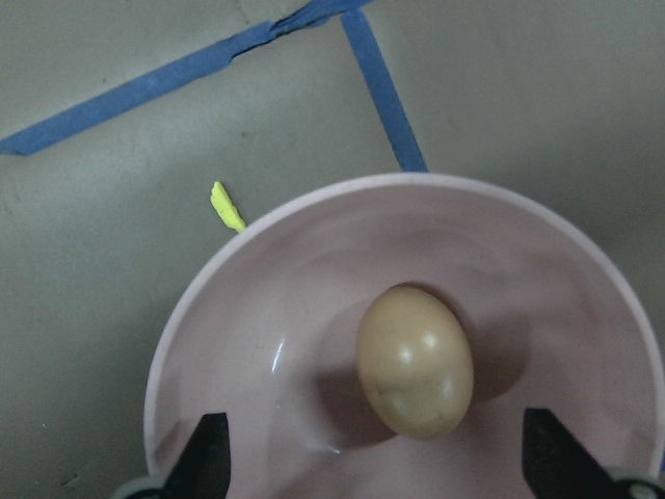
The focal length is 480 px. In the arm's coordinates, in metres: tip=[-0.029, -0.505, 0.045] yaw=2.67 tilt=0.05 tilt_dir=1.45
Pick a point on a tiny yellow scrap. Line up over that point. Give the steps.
Tiny yellow scrap: at (220, 200)
Spot straight below the gripper: (367, 398)
Gap right in the picture ≈ -0.056 m
Gap up in the picture ≈ 0.073 m
Picture right, in the arm's axes = (cos(yaw), sin(yaw)) = (cos(2.67), sin(2.67)) = (-0.891, 0.454)
Picture up, in the arm's axes = (-sin(yaw), cos(yaw)) = (-0.454, -0.891)
Move = gap right * picture right + gap up * picture up = -0.056 * (-0.891, 0.454) + 0.073 * (-0.454, -0.891) = (0.017, -0.090) m
Target = tip + move = (-0.029, -0.505) + (0.017, -0.090) = (-0.012, -0.595) m
Length of the move = sqrt(0.017^2 + (-0.090)^2) = 0.092 m
Lined up already (within 0.02 m)? 0.092 >= 0.02, so no
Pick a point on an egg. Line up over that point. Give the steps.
Egg: at (414, 364)
Spot straight below the gripper: (367, 398)
Gap right in the picture ≈ 0.017 m
Gap up in the picture ≈ 0.015 m
Picture right, in the arm's axes = (cos(yaw), sin(yaw)) = (cos(2.67), sin(2.67)) = (-0.891, 0.454)
Picture up, in the arm's axes = (-sin(yaw), cos(yaw)) = (-0.454, -0.891)
Move = gap right * picture right + gap up * picture up = 0.017 * (-0.891, 0.454) + 0.015 * (-0.454, -0.891) = (-0.022, -0.006) m
Target = tip + move = (-0.029, -0.505) + (-0.022, -0.006) = (-0.051, -0.511) m
Length of the move = sqrt((-0.022)^2 + (-0.006)^2) = 0.023 m
Lined up already (within 0.02 m)? 0.023 >= 0.02, so no
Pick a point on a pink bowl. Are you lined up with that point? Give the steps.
Pink bowl: at (255, 347)
Spot straight below the gripper: (367, 398)
Gap right in the picture ≈ -0.043 m
Gap up in the picture ≈ 0.016 m
Picture right, in the arm's axes = (cos(yaw), sin(yaw)) = (cos(2.67), sin(2.67)) = (-0.891, 0.454)
Picture up, in the arm's axes = (-sin(yaw), cos(yaw)) = (-0.454, -0.891)
Move = gap right * picture right + gap up * picture up = -0.043 * (-0.891, 0.454) + 0.016 * (-0.454, -0.891) = (0.031, -0.034) m
Target = tip + move = (-0.029, -0.505) + (0.031, -0.034) = (0.002, -0.539) m
Length of the move = sqrt(0.031^2 + (-0.034)^2) = 0.046 m
Lined up (within 0.02 m)? 0.046 >= 0.02, so no
